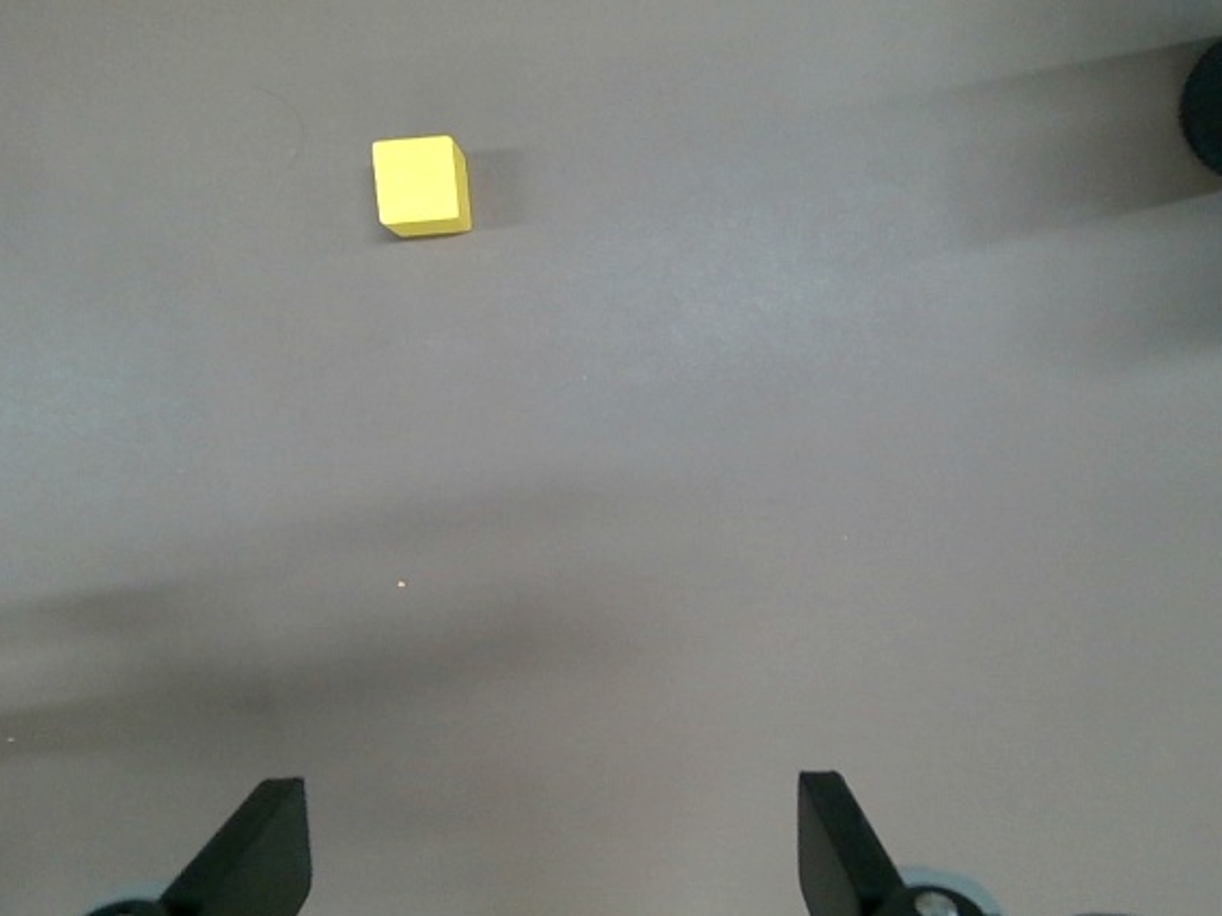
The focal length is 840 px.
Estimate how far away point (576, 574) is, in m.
0.588
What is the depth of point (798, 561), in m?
0.585
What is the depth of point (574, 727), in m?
0.602
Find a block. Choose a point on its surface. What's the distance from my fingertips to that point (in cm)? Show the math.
Where the fingertips would meet: at (553, 789), depth: about 16.4 cm
Block: at (421, 186), depth: about 50.3 cm
Ahead = object depth - fingertip depth = 50.3 - 16.4 = 33.9 cm
Right of the fingertips: about -10.3 cm
Down from the fingertips: about -24.1 cm
Distance = sqrt(ahead^2 + right^2 + down^2) = sqrt(33.9^2 + (-10.3)^2 + (-24.1)^2) = 42.8 cm
